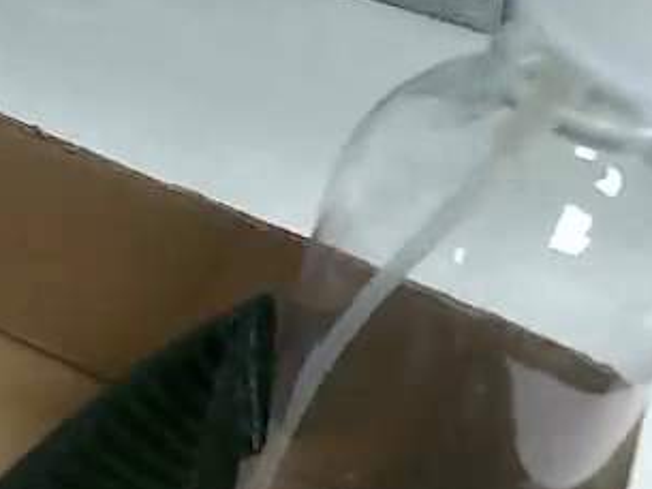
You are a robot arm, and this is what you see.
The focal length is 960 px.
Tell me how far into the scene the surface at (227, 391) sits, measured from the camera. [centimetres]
It's 11.8cm away.
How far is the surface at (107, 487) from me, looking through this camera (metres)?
The camera is 0.098m from the surface at (107, 487).
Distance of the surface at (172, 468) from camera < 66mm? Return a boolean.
False
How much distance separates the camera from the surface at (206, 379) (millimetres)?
I'd say 116mm.
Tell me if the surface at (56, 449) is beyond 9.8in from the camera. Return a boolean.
False
